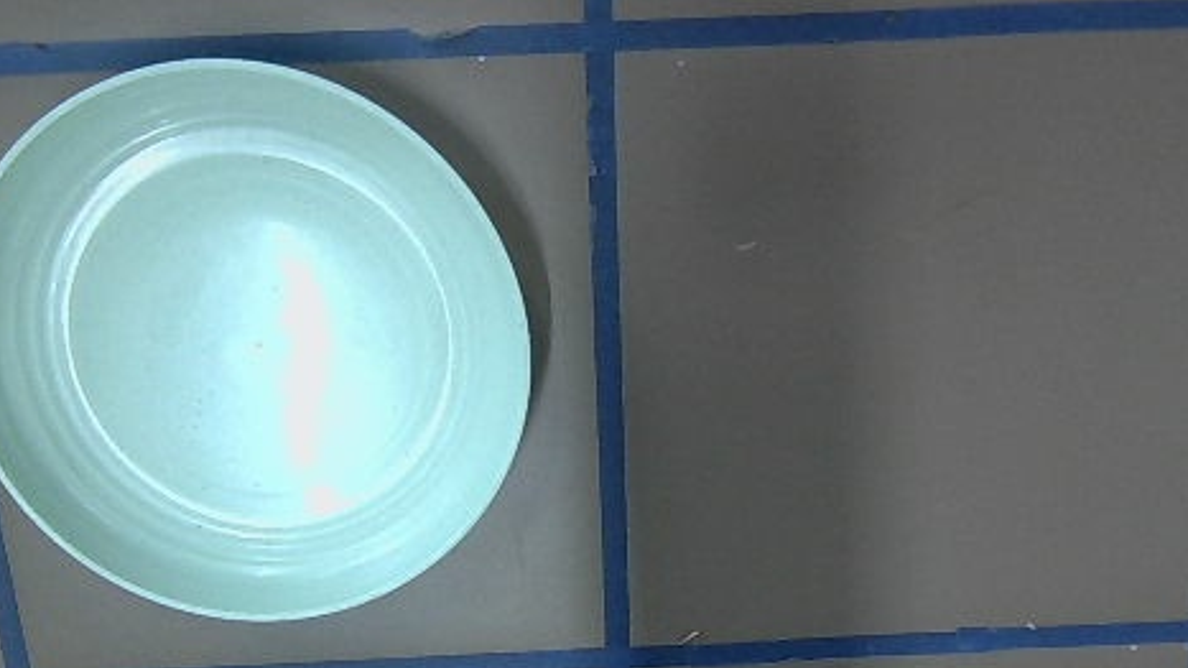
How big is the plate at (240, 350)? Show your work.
Physical span ≈ 19.8 cm
Edges: (29, 131), (447, 549)
Span in the image = sqrt((447 - 29)^2 + (549 - 131)^2) = 591 px
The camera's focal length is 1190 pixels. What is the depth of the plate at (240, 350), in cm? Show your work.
Distance from the camera = focal length * physical span / span in the image = 1190 * 19.8 / 591 = 39.9 cm
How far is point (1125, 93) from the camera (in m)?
0.419
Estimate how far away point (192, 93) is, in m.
0.394
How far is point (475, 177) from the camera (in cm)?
42.2
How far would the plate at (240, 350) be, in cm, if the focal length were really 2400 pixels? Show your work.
Distance from the camera = focal length * physical span / span in the image = 2400 * 19.8 / 591 = 80.4 cm
